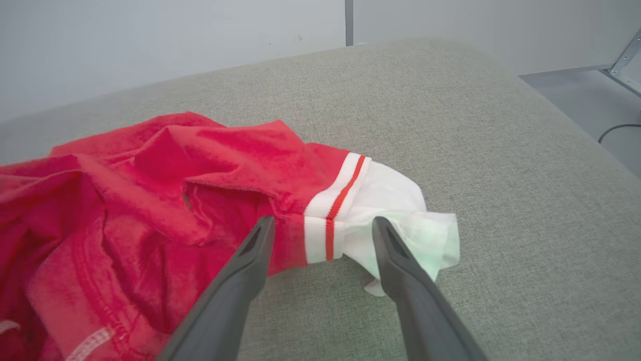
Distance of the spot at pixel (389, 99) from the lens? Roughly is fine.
266 millimetres, roughly.

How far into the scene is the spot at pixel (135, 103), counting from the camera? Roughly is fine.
The depth is 303 millimetres.

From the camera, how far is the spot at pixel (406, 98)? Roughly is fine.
The camera is 266 millimetres from the spot at pixel (406, 98).

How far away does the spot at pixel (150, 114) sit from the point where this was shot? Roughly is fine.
Close to 277 millimetres.

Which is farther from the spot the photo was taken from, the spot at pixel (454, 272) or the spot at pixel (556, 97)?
That's the spot at pixel (556, 97).

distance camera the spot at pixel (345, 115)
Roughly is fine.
The camera is 250 millimetres from the spot at pixel (345, 115).

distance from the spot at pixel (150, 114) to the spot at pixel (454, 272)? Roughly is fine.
That's roughly 329 millimetres.

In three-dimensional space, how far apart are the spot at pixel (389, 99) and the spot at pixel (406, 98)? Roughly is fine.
~18 millimetres

